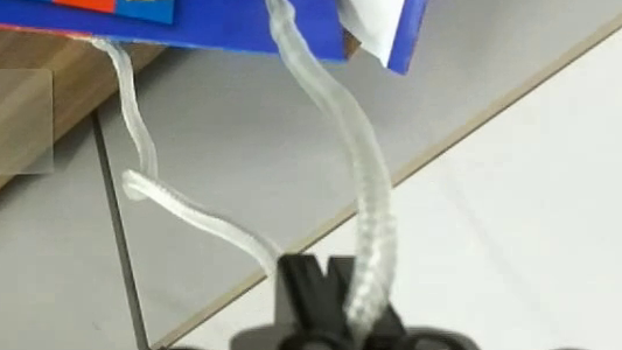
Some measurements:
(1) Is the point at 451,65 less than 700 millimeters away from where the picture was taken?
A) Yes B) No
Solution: A
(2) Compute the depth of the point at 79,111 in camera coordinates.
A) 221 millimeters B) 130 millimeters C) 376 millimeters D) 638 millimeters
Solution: D
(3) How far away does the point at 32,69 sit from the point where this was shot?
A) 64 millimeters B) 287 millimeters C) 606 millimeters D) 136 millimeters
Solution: C
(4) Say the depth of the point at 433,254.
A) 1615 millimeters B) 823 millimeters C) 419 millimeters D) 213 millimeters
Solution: C
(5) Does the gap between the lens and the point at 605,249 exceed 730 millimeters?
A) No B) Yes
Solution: A
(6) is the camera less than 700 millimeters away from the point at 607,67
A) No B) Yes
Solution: B
